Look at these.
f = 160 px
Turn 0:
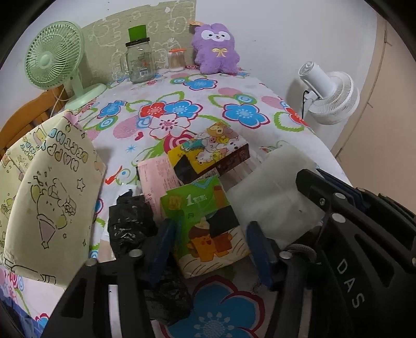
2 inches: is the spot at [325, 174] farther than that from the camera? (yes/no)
Yes
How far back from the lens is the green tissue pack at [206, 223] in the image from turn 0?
The green tissue pack at [206, 223] in the image from turn 0 sits about 4.6 inches away.
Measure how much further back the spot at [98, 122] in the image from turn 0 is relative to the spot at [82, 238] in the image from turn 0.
Close to 5.7 inches.
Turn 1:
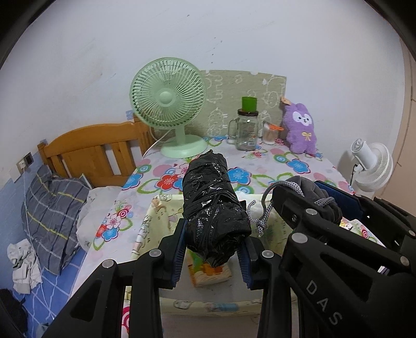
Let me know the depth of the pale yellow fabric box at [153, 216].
I'd say 8.3 inches.
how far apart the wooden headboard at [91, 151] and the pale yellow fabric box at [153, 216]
Around 29.2 inches.
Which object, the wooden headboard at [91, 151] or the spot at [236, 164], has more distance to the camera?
Probably the wooden headboard at [91, 151].
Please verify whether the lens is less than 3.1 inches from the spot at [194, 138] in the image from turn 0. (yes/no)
No
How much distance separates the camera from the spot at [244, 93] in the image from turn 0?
Its depth is about 12.2 inches.
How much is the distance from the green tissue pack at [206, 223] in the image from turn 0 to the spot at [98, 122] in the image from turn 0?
Around 12.1 inches.
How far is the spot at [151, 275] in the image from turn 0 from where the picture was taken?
Estimated at 2.5 inches.
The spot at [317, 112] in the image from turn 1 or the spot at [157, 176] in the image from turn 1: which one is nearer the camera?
The spot at [157, 176] in the image from turn 1 is nearer the lens.
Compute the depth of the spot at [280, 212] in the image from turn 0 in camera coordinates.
Somewhere near 4.4 inches.
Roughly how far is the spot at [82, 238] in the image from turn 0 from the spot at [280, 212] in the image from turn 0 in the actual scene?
7.1 inches
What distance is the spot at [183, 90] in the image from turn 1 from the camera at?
14.4 inches from the camera.
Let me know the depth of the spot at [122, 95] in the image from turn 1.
Depth: 21.4 inches.
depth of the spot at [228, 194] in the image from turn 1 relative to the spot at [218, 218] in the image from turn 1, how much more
My estimate is 1.0 inches.
